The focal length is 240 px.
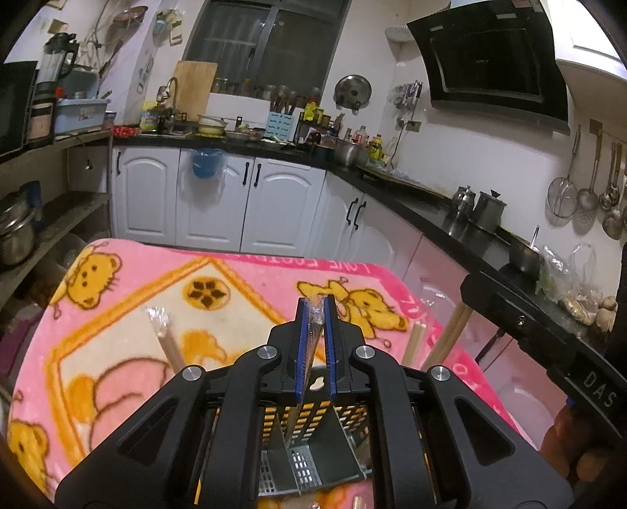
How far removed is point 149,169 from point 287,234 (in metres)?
0.91

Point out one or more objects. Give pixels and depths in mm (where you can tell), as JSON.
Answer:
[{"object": "pink bear blanket", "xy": [157, 297], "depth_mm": 350}, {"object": "dark perforated utensil holder", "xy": [305, 466]}, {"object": "black counter", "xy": [450, 212]}]

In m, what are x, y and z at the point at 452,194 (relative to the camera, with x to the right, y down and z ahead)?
(0.754, -0.297, 1.133)

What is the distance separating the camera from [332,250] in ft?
3.95

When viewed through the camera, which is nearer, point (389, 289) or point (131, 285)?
point (131, 285)

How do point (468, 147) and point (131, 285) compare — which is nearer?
point (131, 285)

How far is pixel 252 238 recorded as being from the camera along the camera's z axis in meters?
1.43

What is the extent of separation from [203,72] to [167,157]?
0.80 meters

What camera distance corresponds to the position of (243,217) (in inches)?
52.64

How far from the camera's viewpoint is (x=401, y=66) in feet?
4.89

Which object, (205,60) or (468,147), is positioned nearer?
(468,147)

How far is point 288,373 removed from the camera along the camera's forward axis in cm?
7.2

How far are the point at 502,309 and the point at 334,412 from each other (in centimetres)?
15.7

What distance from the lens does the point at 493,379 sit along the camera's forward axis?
36.2cm

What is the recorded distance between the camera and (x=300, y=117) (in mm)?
1604

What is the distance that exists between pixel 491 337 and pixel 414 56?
6.584 feet

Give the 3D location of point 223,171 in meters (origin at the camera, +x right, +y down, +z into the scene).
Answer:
(-0.472, -0.414, 1.172)

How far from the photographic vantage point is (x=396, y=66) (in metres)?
1.55
